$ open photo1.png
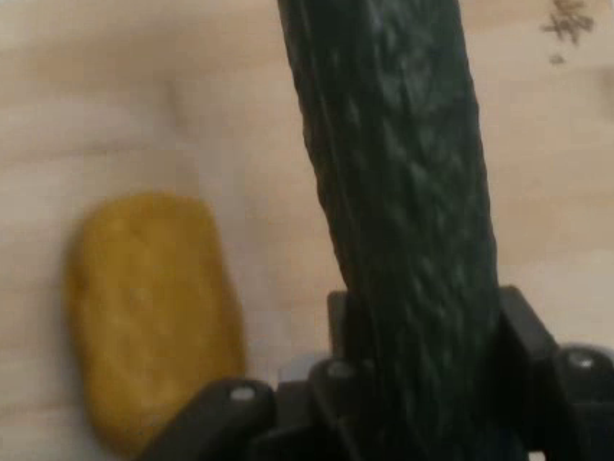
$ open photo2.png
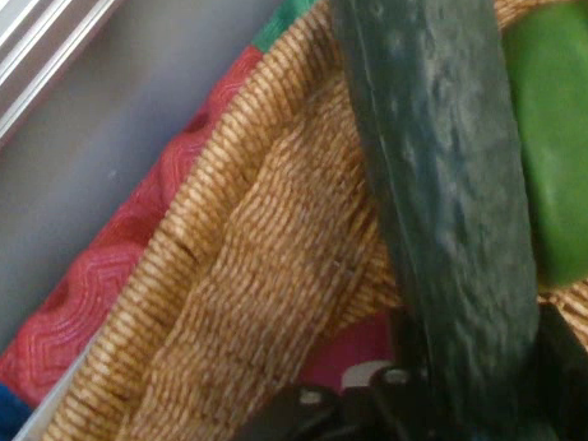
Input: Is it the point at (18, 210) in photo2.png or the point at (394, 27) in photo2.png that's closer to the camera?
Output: The point at (394, 27) in photo2.png.
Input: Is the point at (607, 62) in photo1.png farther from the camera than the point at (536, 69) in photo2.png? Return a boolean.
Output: True
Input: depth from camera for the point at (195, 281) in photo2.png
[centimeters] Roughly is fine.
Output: 22 centimeters.
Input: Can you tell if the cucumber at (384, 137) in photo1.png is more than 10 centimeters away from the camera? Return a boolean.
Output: True
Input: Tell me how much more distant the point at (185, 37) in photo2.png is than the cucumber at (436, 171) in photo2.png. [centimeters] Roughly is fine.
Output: 45 centimeters.
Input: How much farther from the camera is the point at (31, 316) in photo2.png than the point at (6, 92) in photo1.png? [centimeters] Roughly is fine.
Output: 21 centimeters.
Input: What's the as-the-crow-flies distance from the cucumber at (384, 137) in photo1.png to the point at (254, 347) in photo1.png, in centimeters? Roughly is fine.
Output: 20 centimeters.
